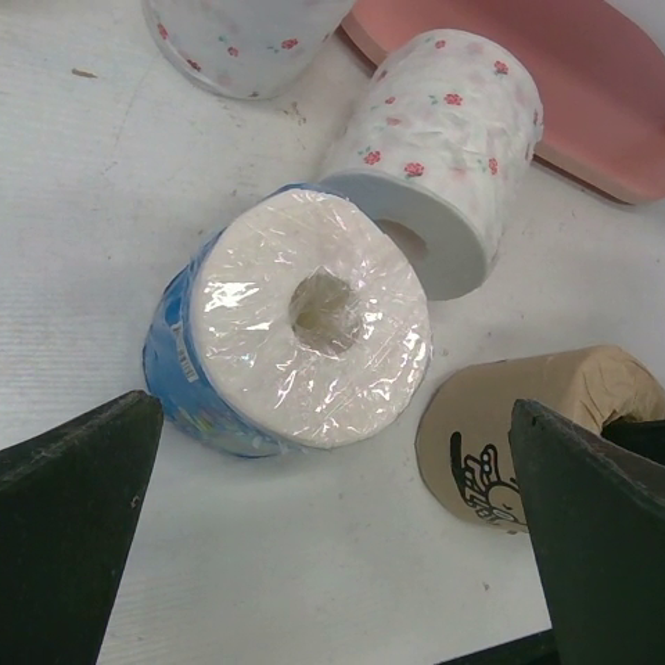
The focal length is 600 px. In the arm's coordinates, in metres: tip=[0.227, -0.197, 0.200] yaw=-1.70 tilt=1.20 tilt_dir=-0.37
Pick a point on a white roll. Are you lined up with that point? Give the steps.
White roll: at (244, 45)
Where the gripper would land, going straight down: (158, 448)
Error right in the picture ≈ 0.013 m
Error up in the picture ≈ 0.209 m
Picture right, in the arm's axes = (cos(yaw), sin(yaw)) = (cos(-1.70), sin(-1.70)) = (-0.129, -0.992)
Picture up, in the arm's axes = (-sin(yaw), cos(yaw)) = (0.992, -0.129)
Move = error right × picture right + error up × picture up = 0.013 × (-0.129, -0.992) + 0.209 × (0.992, -0.129) = (0.206, -0.040) m
New position = tip + move = (0.227, -0.197) + (0.206, -0.040) = (0.433, -0.237) m
Distance to move = √(0.206² + (-0.040)²) = 0.210 m
Lined up (within 0.02 m)? 0.210 ≥ 0.02, so no
